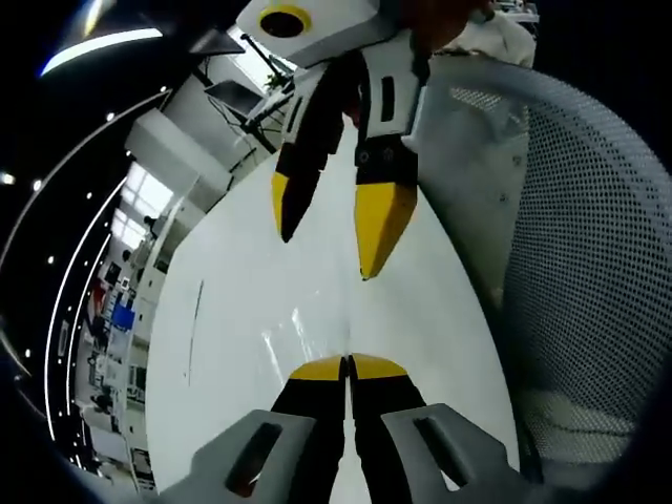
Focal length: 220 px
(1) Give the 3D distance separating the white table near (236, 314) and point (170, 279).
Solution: 77.4 cm
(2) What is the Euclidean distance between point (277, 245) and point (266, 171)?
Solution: 38.7 cm
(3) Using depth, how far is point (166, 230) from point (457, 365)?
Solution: 318.6 cm
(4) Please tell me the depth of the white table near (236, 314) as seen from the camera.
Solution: 36.9 cm
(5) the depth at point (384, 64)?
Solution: 7.8 cm
